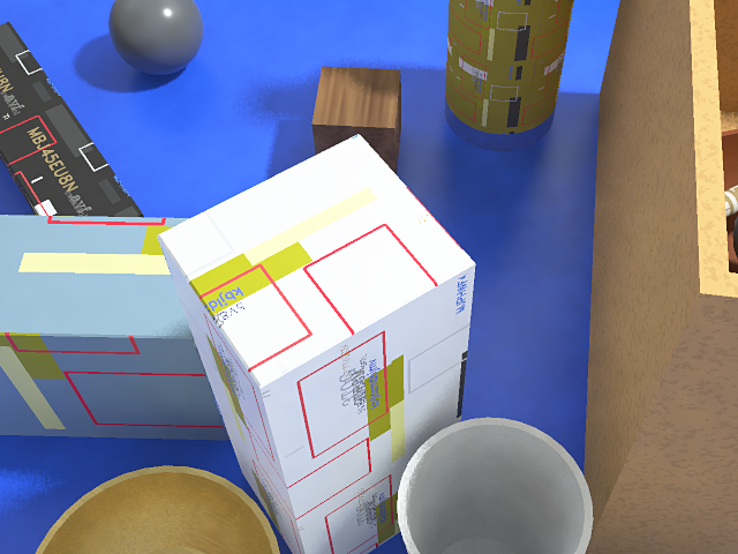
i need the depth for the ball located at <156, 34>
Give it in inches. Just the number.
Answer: 22.7
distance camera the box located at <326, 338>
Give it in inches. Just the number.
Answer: 11.1
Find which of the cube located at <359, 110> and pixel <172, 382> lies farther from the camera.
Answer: cube located at <359, 110>
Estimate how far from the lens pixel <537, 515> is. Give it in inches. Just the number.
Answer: 15.6
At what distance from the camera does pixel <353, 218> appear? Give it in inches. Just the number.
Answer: 12.1
